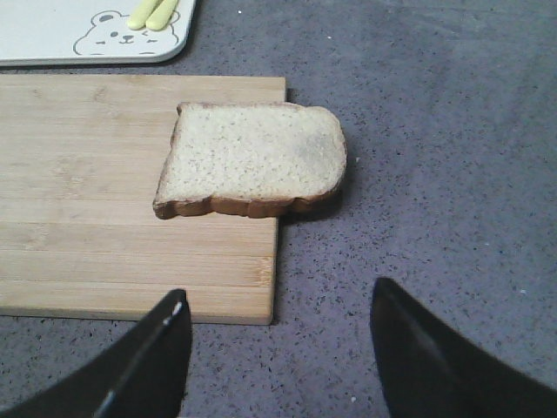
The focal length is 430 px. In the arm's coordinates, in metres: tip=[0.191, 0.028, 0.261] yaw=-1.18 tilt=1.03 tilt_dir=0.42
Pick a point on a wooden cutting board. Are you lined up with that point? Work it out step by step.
Wooden cutting board: pixel (88, 252)
Spot straight below the gripper: below the image
Gap right in the image ≈ -0.142 m
Gap up in the image ≈ 0.110 m
Image right, in the arm's axes = (cos(yaw), sin(yaw)) = (cos(-1.18), sin(-1.18)) = (0.381, -0.925)
Image up, in the arm's axes = (-sin(yaw), cos(yaw)) = (0.925, 0.381)
Move = gap right × image right + gap up × image up = -0.142 × (0.381, -0.925) + 0.110 × (0.925, 0.381) = (0.048, 0.173) m
Target = tip + move = (0.191, 0.028) + (0.048, 0.173) = (0.239, 0.201) m
Length of the move = √(0.048² + 0.173²) = 0.180 m
Lined up (within 0.02 m)? 0.180 ≥ 0.02, so no
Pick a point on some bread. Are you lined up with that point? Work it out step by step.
Bread: pixel (270, 158)
Spot straight below the gripper: below the image
Gap right in the image ≈ -0.015 m
Gap up in the image ≈ 0.177 m
Image right, in the arm's axes = (cos(yaw), sin(yaw)) = (cos(-1.18), sin(-1.18)) = (0.381, -0.925)
Image up, in the arm's axes = (-sin(yaw), cos(yaw)) = (0.925, 0.381)
Move = gap right × image right + gap up × image up = -0.015 × (0.381, -0.925) + 0.177 × (0.925, 0.381) = (0.158, 0.081) m
Target = tip + move = (0.191, 0.028) + (0.158, 0.081) = (0.349, 0.109) m
Length of the move = √(0.158² + 0.081²) = 0.178 m
Lined up (within 0.02 m)? 0.178 ≥ 0.02, so no
